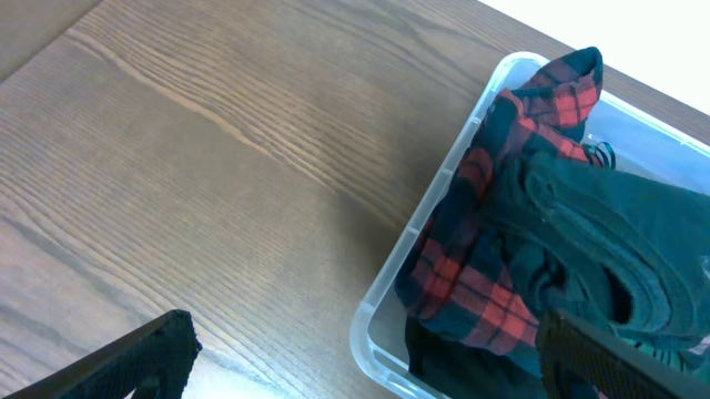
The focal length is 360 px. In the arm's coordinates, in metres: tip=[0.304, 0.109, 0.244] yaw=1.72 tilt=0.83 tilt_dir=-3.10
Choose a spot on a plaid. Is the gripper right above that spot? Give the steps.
Plaid: at (455, 288)
Going straight down, the gripper lands at: (324, 335)
Offset right in the picture ≈ 0.082 m
Offset up in the picture ≈ 0.029 m
Picture right, in the arm's axes = (cos(yaw), sin(yaw)) = (cos(1.72), sin(1.72)) = (-0.149, 0.989)
Picture up, in the arm's axes = (-sin(yaw), cos(yaw)) = (-0.989, -0.149)
Move = offset right × picture right + offset up × picture up = 0.082 × (-0.149, 0.989) + 0.029 × (-0.989, -0.149) = (-0.041, 0.077) m
Goal = tip + move = (0.304, 0.109) + (-0.041, 0.077) = (0.263, 0.186) m
Distance to move = √((-0.041)² + 0.077²) = 0.087 m
Lined up (within 0.02 m)? 0.087 ≥ 0.02, so no
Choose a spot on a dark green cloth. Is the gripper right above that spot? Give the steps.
Dark green cloth: at (605, 228)
Going straight down, the gripper lands at: (324, 335)
Offset right in the picture ≈ 0.160 m
Offset up in the picture ≈ 0.059 m
Picture right, in the arm's axes = (cos(yaw), sin(yaw)) = (cos(1.72), sin(1.72)) = (-0.149, 0.989)
Picture up, in the arm's axes = (-sin(yaw), cos(yaw)) = (-0.989, -0.149)
Move = offset right × picture right + offset up × picture up = 0.160 × (-0.149, 0.989) + 0.059 × (-0.989, -0.149) = (-0.082, 0.149) m
Goal = tip + move = (0.304, 0.109) + (-0.082, 0.149) = (0.222, 0.258) m
Distance to move = √((-0.082)² + 0.149²) = 0.170 m
Lined up (within 0.02 m)? 0.170 ≥ 0.02, so no
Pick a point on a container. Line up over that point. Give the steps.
Container: at (661, 154)
Going straight down, the gripper lands at: (324, 335)
Offset right in the picture ≈ 0.267 m
Offset up in the picture ≈ 0.139 m
Picture right, in the arm's axes = (cos(yaw), sin(yaw)) = (cos(1.72), sin(1.72)) = (-0.149, 0.989)
Picture up, in the arm's axes = (-sin(yaw), cos(yaw)) = (-0.989, -0.149)
Move = offset right × picture right + offset up × picture up = 0.267 × (-0.149, 0.989) + 0.139 × (-0.989, -0.149) = (-0.177, 0.243) m
Goal = tip + move = (0.304, 0.109) + (-0.177, 0.243) = (0.127, 0.352) m
Distance to move = √((-0.177)² + 0.243²) = 0.301 m
Lined up before moving (within 0.02 m)? 0.301 ≥ 0.02, so no
